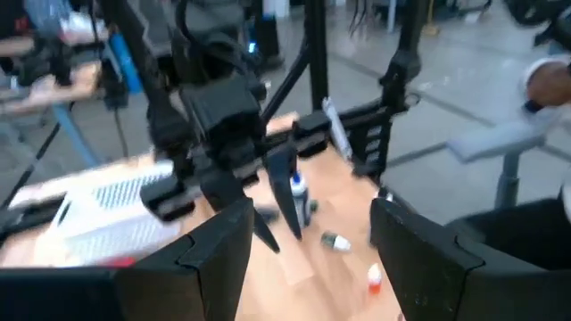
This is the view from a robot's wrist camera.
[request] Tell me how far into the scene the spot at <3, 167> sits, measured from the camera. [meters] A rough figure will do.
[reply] 2.5 m
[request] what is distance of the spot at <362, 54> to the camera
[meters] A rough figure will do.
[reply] 4.1 m
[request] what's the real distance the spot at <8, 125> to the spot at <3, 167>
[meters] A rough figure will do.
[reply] 0.5 m
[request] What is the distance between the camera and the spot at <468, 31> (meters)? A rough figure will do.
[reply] 4.6 m
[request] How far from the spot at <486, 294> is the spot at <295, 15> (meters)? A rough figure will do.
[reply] 6.0 m
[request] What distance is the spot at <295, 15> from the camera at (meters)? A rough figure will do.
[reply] 5.3 m
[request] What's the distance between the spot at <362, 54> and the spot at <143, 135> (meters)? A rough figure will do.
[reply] 3.1 m
